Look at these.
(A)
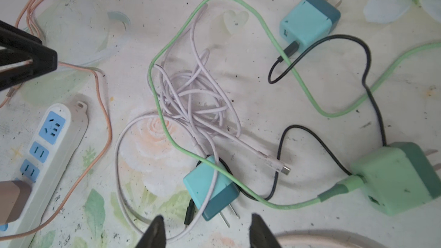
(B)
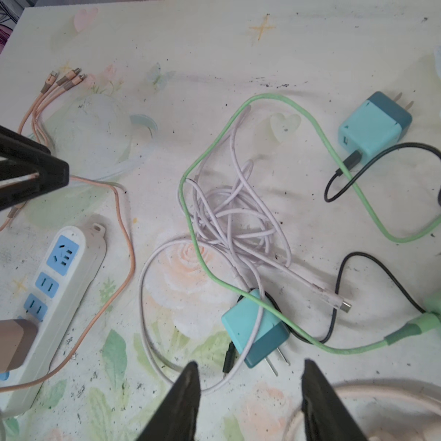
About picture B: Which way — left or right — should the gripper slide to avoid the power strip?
Right
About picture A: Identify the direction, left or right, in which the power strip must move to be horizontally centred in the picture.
Right
